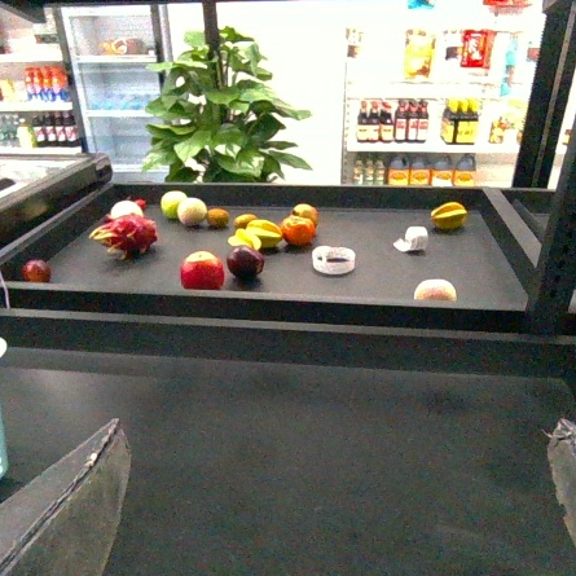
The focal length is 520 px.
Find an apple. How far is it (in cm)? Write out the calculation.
Pixel: (202, 271)
Edge pixels: (180, 270), (223, 270)
Size in the image = 223 - 180 = 43 px
Physical size ≈ 8.9 cm
Depth = focal length · physical size / size in the image = 520 · 8.9 / 43 = 107.6 cm
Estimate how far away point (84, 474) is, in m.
0.08
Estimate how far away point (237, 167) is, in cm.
220.8
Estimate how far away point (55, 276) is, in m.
1.19
